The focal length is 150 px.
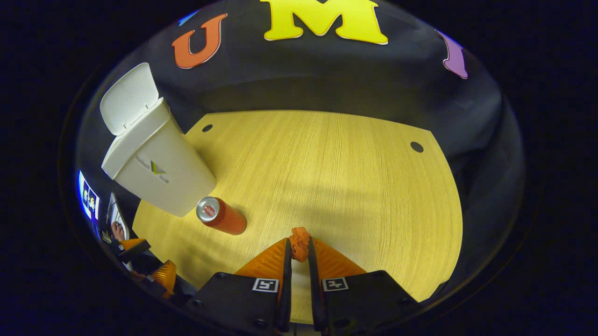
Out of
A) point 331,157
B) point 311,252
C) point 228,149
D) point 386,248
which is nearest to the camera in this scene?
point 311,252

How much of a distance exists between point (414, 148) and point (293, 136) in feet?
1.417

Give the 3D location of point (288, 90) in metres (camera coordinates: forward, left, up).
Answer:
(0.459, 0.040, 0.329)

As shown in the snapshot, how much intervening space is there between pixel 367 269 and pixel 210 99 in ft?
2.821

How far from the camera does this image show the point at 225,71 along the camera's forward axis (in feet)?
1.235

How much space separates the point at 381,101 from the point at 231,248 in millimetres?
666

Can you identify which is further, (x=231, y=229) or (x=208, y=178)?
(x=208, y=178)

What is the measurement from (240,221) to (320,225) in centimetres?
17.1

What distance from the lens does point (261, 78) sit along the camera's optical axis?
0.418m

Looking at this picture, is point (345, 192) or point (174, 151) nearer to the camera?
point (174, 151)

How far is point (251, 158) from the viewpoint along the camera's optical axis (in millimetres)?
437

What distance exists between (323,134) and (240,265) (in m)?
0.481

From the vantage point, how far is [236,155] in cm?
45.3

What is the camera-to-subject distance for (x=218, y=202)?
0.724 ft

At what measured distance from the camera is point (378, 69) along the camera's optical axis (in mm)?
306

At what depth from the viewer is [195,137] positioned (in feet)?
1.800

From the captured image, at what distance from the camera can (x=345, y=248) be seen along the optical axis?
265 millimetres

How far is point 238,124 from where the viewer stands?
0.558 metres

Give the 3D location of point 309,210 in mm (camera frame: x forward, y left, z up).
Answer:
(326, -21, -97)

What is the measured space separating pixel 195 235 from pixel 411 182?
61.8cm

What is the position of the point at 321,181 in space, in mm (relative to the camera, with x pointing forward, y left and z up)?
(369, -53, -27)

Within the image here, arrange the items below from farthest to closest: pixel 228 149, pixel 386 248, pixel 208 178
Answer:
pixel 228 149
pixel 208 178
pixel 386 248

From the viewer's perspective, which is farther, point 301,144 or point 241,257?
point 301,144
